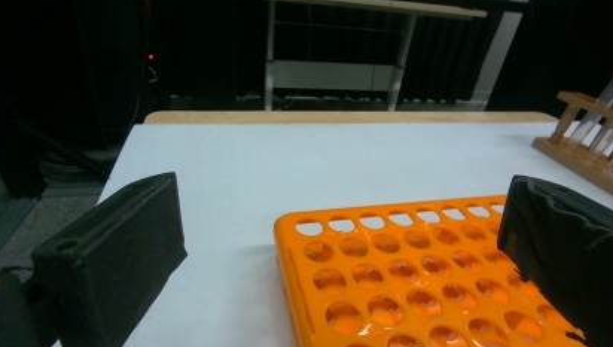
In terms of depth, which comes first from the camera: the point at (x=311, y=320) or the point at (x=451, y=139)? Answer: The point at (x=311, y=320) is in front.
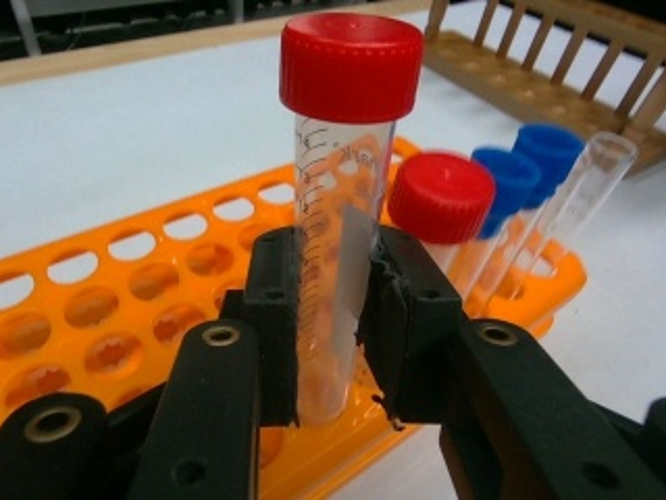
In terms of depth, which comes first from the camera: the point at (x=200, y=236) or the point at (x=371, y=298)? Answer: The point at (x=371, y=298) is in front.
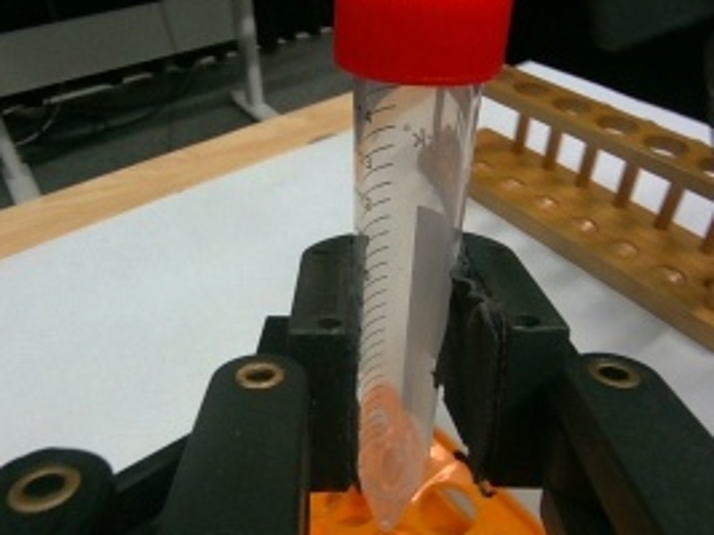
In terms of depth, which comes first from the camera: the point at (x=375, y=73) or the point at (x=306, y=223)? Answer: The point at (x=375, y=73) is in front.
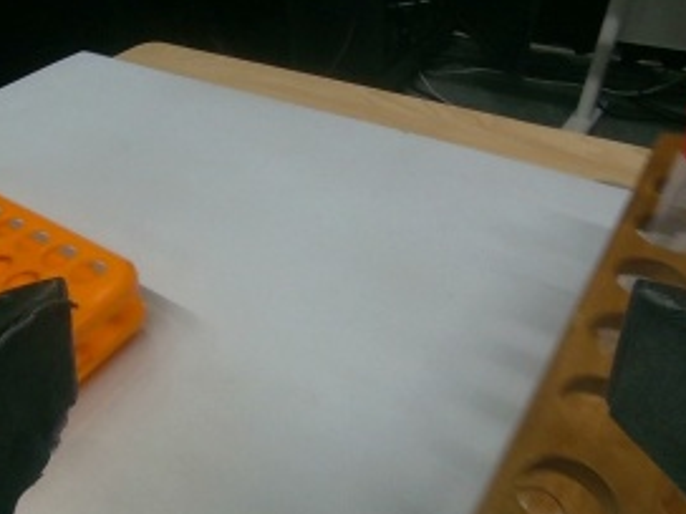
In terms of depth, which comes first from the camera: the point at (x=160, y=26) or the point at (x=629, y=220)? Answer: The point at (x=629, y=220) is in front.
